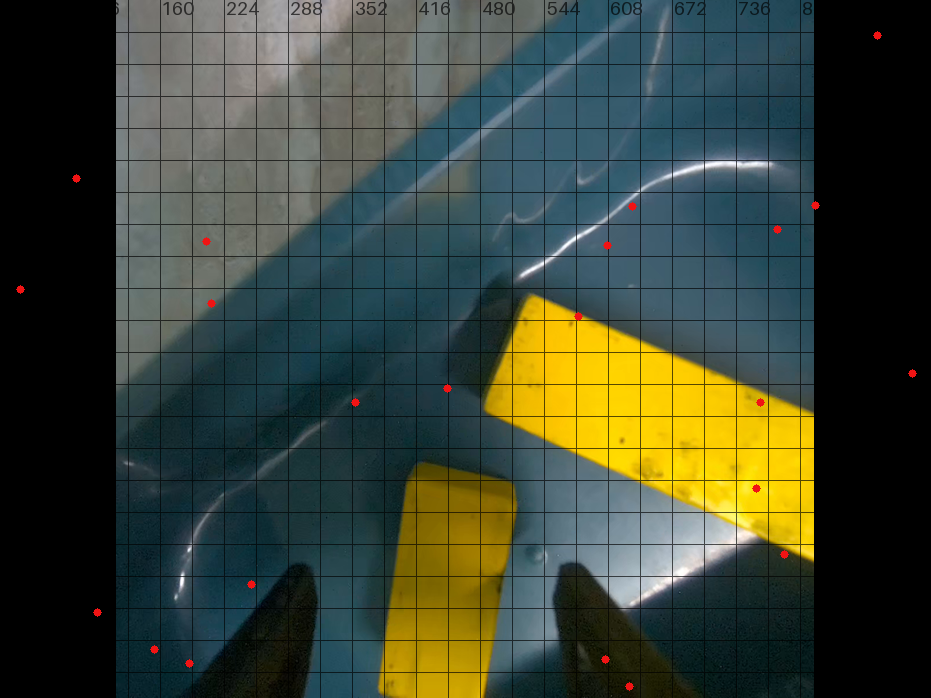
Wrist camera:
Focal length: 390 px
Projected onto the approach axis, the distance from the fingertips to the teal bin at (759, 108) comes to 3.2 cm.
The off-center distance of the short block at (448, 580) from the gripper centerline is 0.3 cm right.
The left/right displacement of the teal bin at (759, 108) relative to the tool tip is 6.7 cm right.
